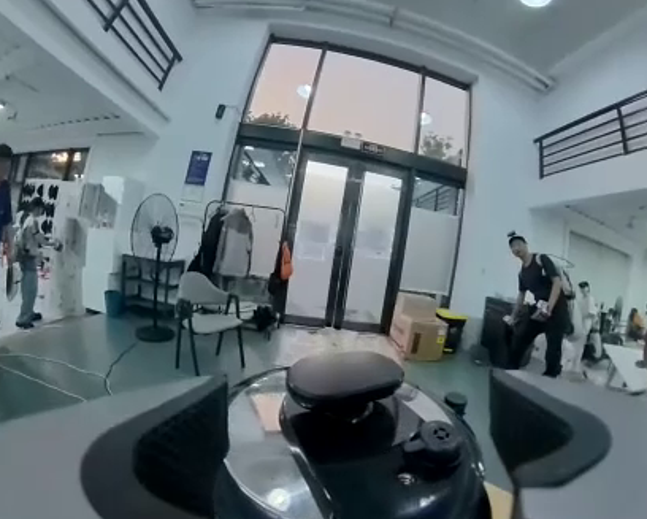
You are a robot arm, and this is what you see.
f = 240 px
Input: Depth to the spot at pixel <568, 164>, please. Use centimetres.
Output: 238.0 centimetres
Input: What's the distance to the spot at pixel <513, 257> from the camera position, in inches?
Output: 119.1 inches
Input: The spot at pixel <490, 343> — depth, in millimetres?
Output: 2467 millimetres
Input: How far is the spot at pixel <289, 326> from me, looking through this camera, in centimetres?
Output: 325.8 centimetres
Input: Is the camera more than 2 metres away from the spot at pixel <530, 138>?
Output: yep
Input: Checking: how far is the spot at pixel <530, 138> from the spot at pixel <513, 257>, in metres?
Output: 2.214 metres
